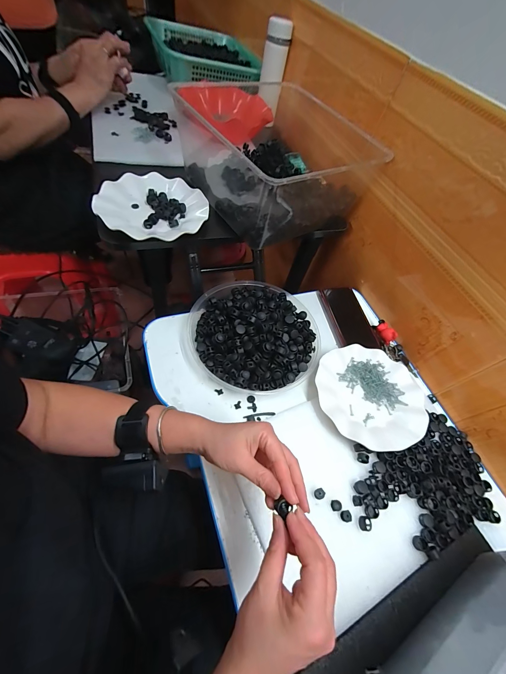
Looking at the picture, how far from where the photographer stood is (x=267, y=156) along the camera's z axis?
0.648 meters

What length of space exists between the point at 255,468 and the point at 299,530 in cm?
6.7

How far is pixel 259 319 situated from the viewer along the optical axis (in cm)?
46.8

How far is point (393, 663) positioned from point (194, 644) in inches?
8.22

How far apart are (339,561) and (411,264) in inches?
19.56

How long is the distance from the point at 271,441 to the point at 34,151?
0.723 meters

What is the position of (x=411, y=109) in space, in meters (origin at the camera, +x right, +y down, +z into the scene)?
(0.263, -0.379, 0.454)

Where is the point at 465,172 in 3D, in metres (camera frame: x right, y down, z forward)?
(0.313, -0.243, 0.402)

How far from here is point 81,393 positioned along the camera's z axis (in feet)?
1.076

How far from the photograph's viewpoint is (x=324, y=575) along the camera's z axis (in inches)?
8.32

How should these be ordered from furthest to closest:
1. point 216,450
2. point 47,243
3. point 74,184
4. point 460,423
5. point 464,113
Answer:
point 47,243 > point 74,184 > point 460,423 > point 464,113 > point 216,450

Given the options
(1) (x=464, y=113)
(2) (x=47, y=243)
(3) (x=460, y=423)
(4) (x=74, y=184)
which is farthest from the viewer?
(2) (x=47, y=243)

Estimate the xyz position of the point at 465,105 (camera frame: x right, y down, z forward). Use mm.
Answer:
(299, -325, 383)

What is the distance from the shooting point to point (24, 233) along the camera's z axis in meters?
0.693

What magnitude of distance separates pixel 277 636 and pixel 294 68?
1053mm

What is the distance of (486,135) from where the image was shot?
369 mm

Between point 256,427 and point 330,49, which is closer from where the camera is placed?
point 256,427

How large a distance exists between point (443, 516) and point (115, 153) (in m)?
0.861

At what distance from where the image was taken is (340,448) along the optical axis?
0.424 meters

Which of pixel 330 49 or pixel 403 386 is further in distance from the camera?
pixel 330 49

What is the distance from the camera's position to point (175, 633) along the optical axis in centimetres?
25.9

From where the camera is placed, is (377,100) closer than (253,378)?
No

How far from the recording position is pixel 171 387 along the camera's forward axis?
43.7cm
